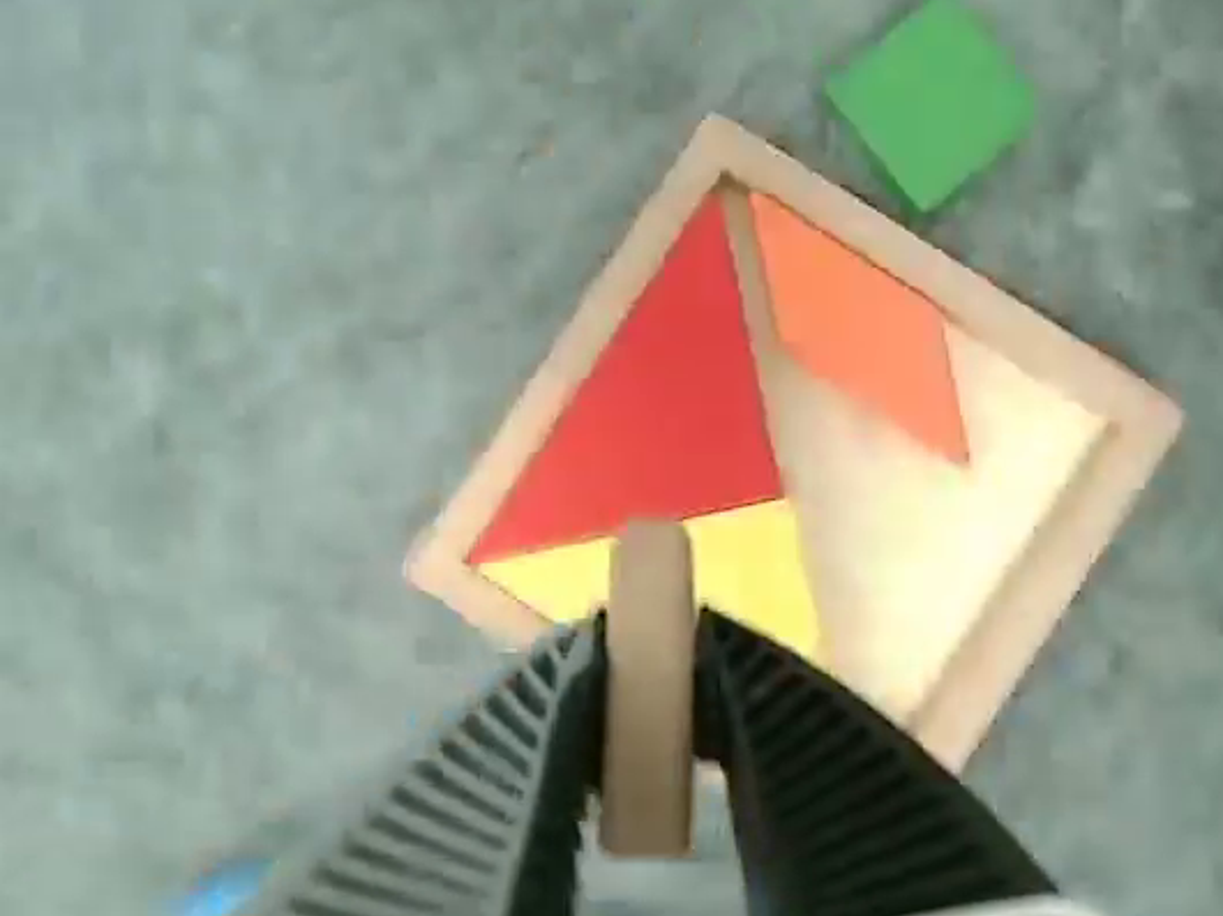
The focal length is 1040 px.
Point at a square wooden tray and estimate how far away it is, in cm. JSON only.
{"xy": [1076, 571], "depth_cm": 22.2}
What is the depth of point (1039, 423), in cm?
22.8
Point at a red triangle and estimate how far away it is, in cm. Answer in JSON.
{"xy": [658, 411], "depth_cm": 23.0}
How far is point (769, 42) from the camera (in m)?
0.241
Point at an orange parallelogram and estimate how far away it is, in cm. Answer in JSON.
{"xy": [859, 321], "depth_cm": 22.9}
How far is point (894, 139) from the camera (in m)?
0.230
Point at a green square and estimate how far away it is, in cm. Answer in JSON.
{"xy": [935, 98], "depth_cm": 23.0}
